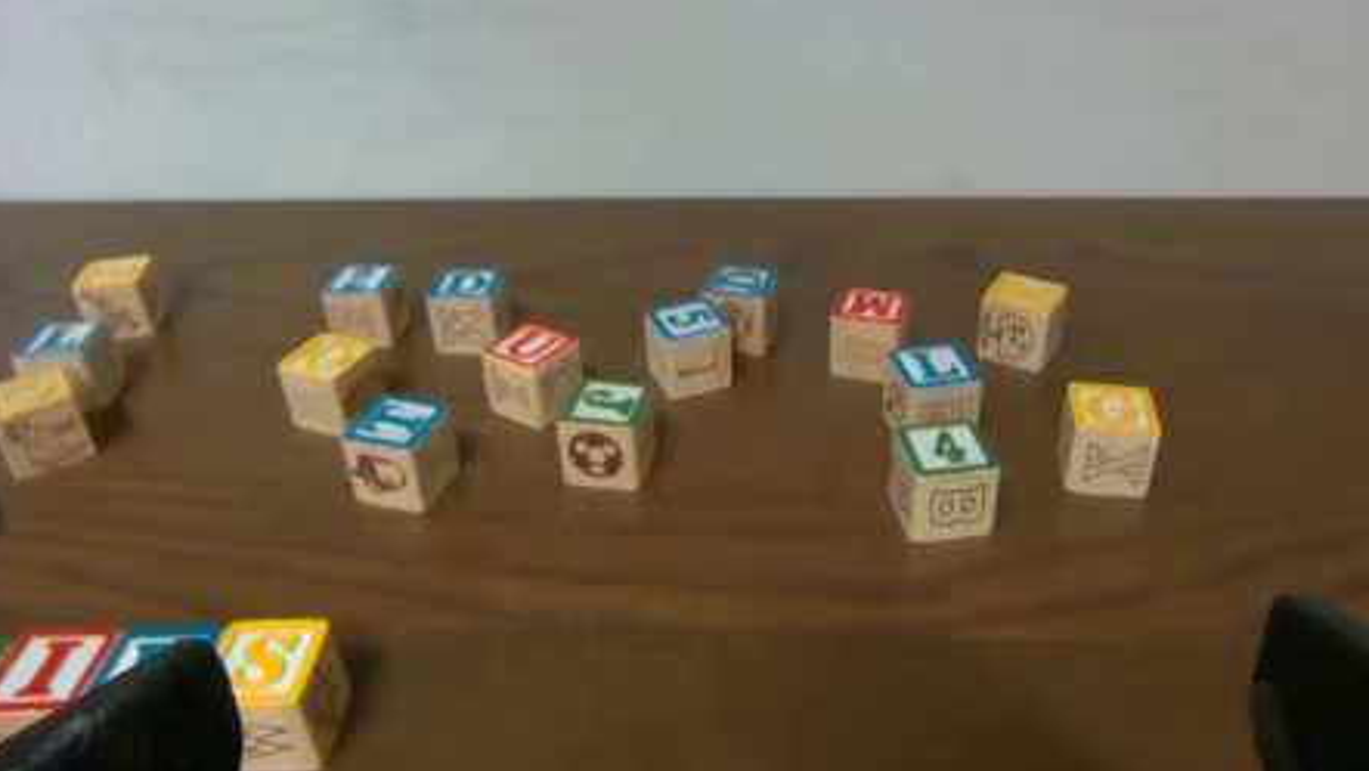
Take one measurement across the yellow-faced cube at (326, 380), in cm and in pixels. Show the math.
Physical size ≈ 4.5 cm
Opposite edges: (291, 419), (365, 339)
Size in the image = √((365 - 291)² + (419 - 339)²) = 109 px
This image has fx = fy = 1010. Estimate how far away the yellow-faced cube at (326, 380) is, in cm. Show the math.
Distance from the camera = focal length · physical size / size in the image = 1010 · 4.5 / 109 = 41.7 cm
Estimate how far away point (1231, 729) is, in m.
0.29
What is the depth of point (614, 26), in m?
0.58
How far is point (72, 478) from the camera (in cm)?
39.9
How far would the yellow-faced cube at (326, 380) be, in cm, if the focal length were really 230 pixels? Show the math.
Distance from the camera = focal length · physical size / size in the image = 230 · 4.5 / 109 = 9.5 cm
